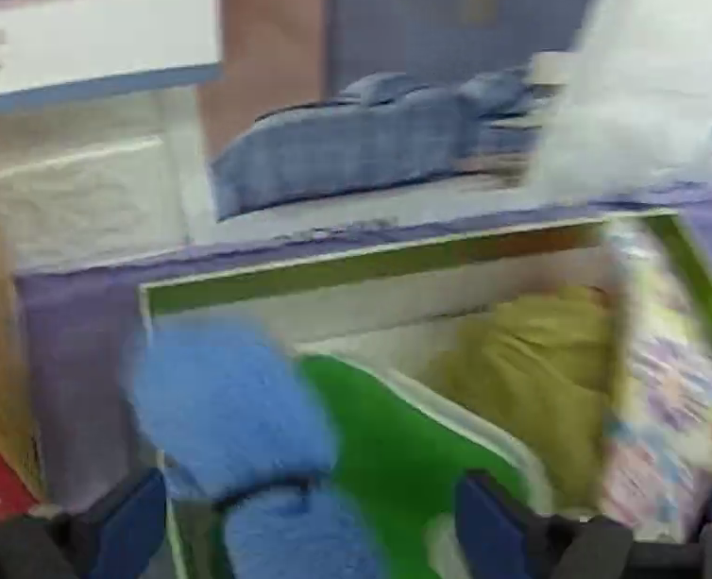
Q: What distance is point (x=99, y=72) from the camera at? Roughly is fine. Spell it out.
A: Twenty-four centimetres.
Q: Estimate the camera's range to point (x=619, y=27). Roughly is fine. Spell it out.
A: Thirty-two centimetres.
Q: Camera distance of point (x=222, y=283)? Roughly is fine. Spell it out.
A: Thirty centimetres.
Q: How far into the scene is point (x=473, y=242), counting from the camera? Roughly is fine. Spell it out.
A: Thirty-three centimetres.
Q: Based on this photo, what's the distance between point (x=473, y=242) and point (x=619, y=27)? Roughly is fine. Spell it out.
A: Fourteen centimetres.
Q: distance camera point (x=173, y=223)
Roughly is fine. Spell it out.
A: Thirty-six centimetres.
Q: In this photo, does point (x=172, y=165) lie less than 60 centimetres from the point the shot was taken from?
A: Yes.
